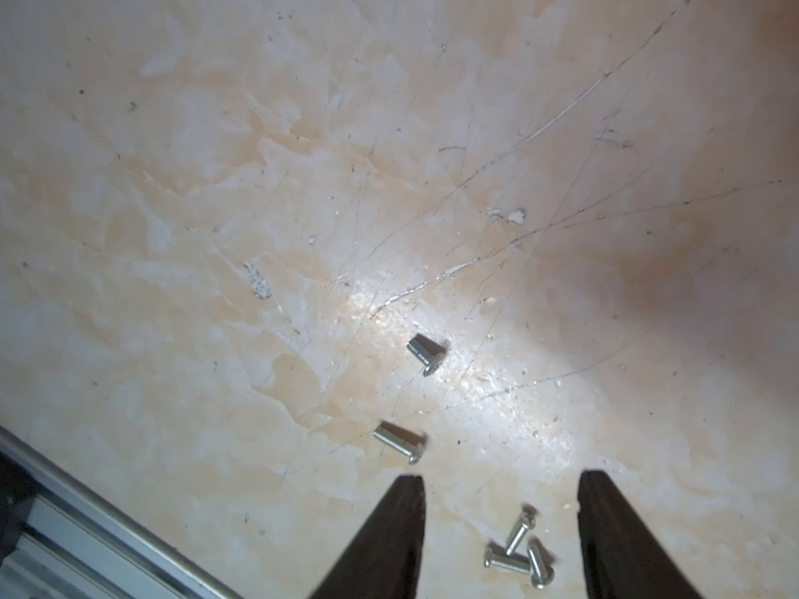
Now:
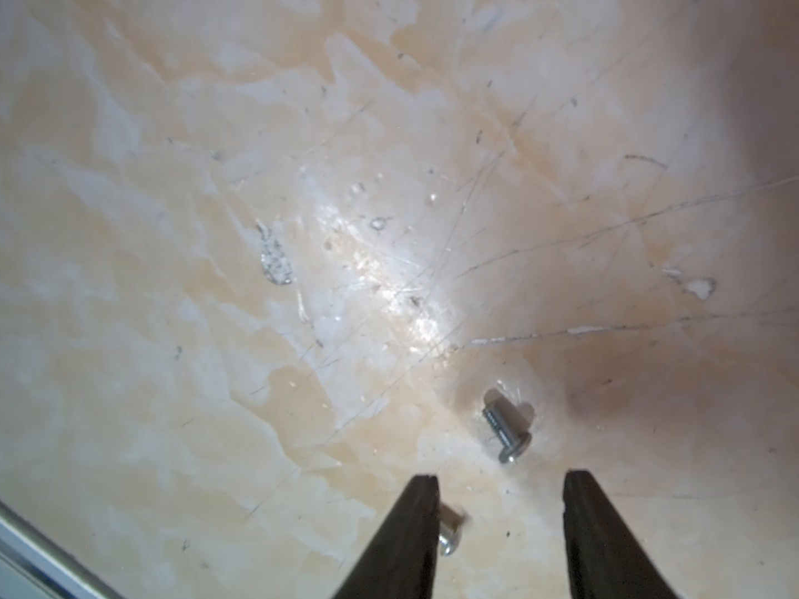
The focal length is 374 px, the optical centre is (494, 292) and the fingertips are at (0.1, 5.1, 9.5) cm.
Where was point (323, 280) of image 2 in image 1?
[289, 287]
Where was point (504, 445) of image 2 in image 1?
[424, 364]
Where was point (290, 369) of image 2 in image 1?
[284, 355]
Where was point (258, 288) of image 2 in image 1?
[253, 305]
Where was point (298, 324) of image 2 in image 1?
[281, 322]
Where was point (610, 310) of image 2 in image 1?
[466, 249]
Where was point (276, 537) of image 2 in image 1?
[304, 493]
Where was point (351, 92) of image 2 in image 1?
[277, 167]
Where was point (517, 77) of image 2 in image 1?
[363, 127]
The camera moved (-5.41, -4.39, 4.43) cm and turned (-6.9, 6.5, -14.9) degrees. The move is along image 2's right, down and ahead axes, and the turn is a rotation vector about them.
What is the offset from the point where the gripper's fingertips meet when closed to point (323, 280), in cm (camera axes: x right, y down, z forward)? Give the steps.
Match in image 1: (289, 287)
Lens distortion: small
Without the rotation = (289, 287) rotated by (6.9, -6.5, 14.9) degrees = (241, 177)
Shift in y = 177 − 280 = -103 px
Pixels from centre = 177 − 292 = -115 px
Depth = (focal length × move down − pixels from centre × move ahead) / shift = (374 × (-4.39) − (-115) × 4.43) / (-103) = (-1641.86 − (-509.45)) / (-103) = -1132.41 / (-103) = 11.0 cm
Right of the camera = (x − centre x) × depth / focal length = (323 − 494) × 11.0 / 374 = -5.0 cm
Down from the camera = (y − centre y) × depth / focal length = (280 − 292) × 11.0 / 374 = -0.4 cm
From the fingertips = (right, down, depth) − fingertips = (-5.0, -0.4, 11.0) − (0.1, 5.1, 9.5) = (-5.1, -5.5, 1.5) cm
Between the fingers? no
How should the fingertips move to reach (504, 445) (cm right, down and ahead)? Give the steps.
Match in image 1: (424, 364)
Lens distortion: small
Without the rotation = (424, 364) rotated by (6.9, -6.5, 14.9) degrees = (370, 294)
Shift in y = 294 − 445 = -151 px
Pixels from centre = 294 − 292 = 2 px
Depth = (focal length × move down − pixels from centre × move ahead) / shift = (374 × (-4.39) − 2 × 4.43) / (-151) = (-1641.86 − 8.86) / (-151) = -1650.72 / (-151) = 10.9 cm
Right of the camera ≈ 0.3 cm
Down from the camera ≈ 4.2 cm
From the fingertips = (right, down, depth) − fingertips = (0.3, 4.2, 10.9) − (0.1, 5.1, 9.5) = (0.2, -0.9, 1.4) cm
Between the fingers? no
